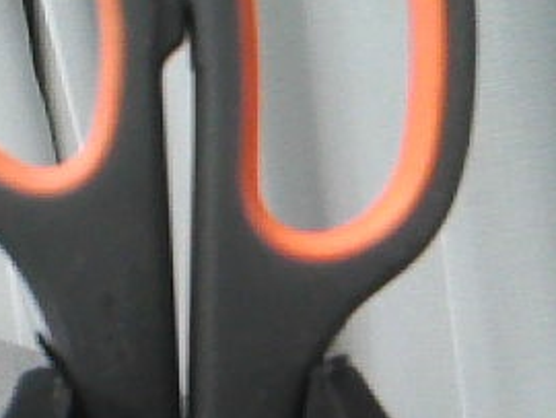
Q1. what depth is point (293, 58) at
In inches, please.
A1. The depth is 20.8 inches.

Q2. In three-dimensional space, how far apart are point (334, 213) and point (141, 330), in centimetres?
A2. Somewhere around 43.0 centimetres.

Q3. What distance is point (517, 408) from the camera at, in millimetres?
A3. About 463 millimetres from the camera.

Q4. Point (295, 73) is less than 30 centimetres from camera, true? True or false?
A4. False

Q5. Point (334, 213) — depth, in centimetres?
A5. Approximately 54.3 centimetres.

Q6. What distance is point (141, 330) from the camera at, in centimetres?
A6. Estimated at 11.5 centimetres.

